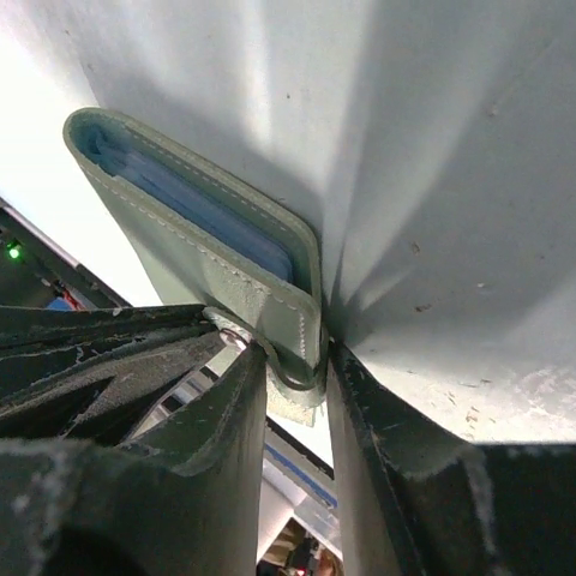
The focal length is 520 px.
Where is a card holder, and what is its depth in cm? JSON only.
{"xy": [226, 249], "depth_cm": 10.9}
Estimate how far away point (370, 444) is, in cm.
7.5
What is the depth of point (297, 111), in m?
0.080
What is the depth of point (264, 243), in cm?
10.9
